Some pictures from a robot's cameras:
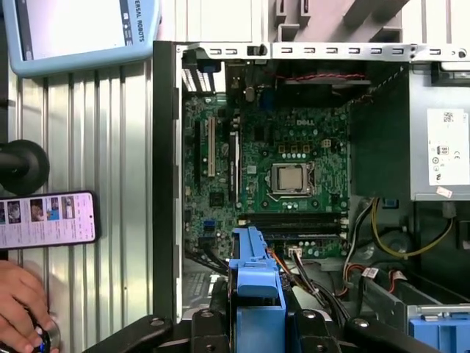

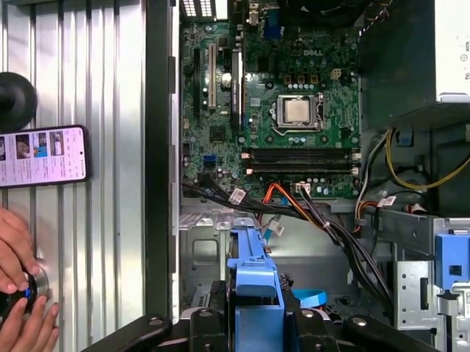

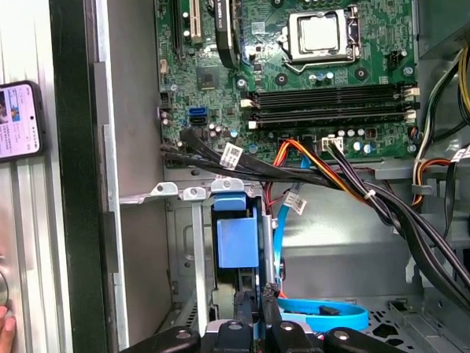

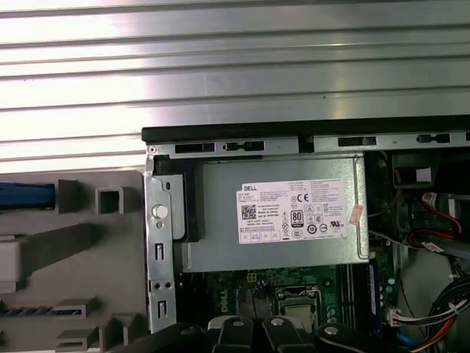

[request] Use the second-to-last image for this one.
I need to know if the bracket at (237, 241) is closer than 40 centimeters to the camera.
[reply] yes
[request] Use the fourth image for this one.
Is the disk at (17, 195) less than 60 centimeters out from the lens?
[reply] yes
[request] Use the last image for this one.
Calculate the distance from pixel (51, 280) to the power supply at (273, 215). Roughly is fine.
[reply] 30 centimeters
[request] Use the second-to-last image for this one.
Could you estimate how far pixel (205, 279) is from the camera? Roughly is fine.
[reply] 17 centimeters
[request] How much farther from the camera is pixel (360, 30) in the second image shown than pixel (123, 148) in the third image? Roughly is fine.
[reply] 18 centimeters
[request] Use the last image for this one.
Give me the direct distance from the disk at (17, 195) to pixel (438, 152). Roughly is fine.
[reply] 35 centimeters
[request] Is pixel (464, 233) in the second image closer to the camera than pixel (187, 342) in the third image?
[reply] no
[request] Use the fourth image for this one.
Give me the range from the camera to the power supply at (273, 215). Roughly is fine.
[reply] 22 centimeters
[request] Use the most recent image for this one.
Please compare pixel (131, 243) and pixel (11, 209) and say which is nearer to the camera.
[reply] pixel (11, 209)
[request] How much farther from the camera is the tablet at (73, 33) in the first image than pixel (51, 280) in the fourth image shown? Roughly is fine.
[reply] 6 centimeters
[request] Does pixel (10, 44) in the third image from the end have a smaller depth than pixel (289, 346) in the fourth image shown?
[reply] no
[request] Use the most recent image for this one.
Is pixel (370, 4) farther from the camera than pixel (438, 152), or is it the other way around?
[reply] pixel (370, 4)
